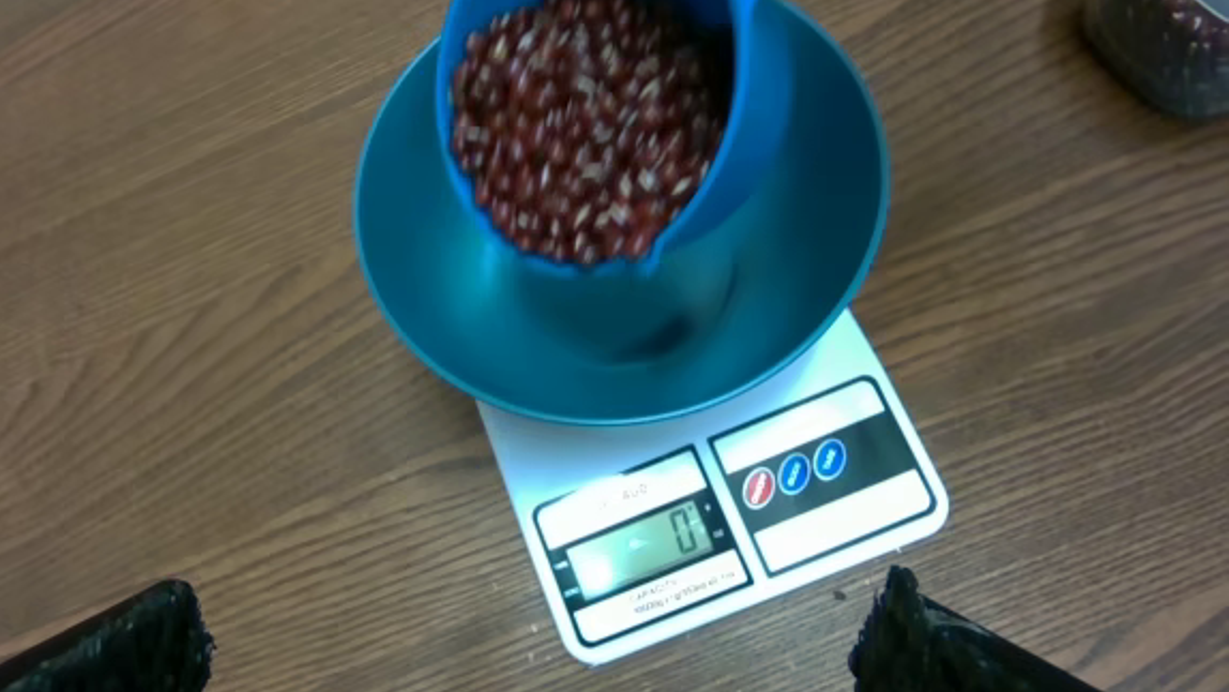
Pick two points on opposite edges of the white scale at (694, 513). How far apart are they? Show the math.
Actual size ≈ 15.3 cm
Edge pixels: (524, 541), (898, 402)
Size in the image = sqrt((898 - 524)^2 + (541 - 402)^2) = 399 px
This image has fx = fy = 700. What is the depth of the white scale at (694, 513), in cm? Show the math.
Depth = focal length * actual size / size in the image = 700 * 15.3 / 399 = 26.8 cm
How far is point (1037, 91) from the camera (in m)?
0.318
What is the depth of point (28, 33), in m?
0.438
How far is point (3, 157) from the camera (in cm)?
40.7
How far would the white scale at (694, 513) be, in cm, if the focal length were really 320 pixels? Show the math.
Depth = focal length * actual size / size in the image = 320 * 15.3 / 399 = 12.3 cm
